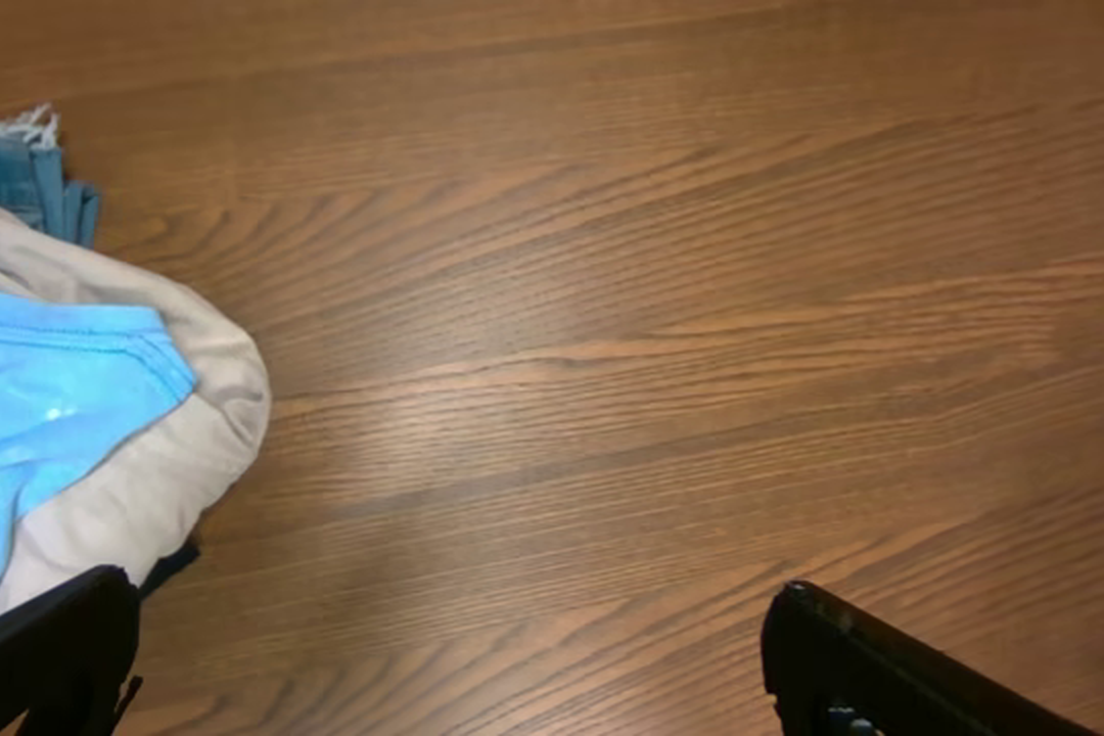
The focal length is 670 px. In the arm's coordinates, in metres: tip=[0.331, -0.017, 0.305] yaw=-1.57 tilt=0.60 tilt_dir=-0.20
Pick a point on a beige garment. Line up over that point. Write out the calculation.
Beige garment: pixel (119, 520)
Spot straight below the gripper: (382, 493)
Offset right in the image ≈ -0.121 m
Offset up in the image ≈ -0.008 m
Image right, in the arm's axes = (cos(yaw), sin(yaw)) = (cos(-1.57), sin(-1.57)) = (0.001, -1.000)
Image up, in the arm's axes = (-sin(yaw), cos(yaw)) = (1.000, 0.001)
Move = offset right × image right + offset up × image up = -0.121 × (0.001, -1.000) + (-0.008) × (1.000, 0.001) = (-0.008, 0.121) m
Goal = tip + move = (0.331, -0.017) + (-0.008, 0.121) = (0.323, 0.104) m
Distance to move = √((-0.008)² + 0.121²) = 0.121 m
Already lined up (within 0.02 m)? 0.121 ≥ 0.02, so no
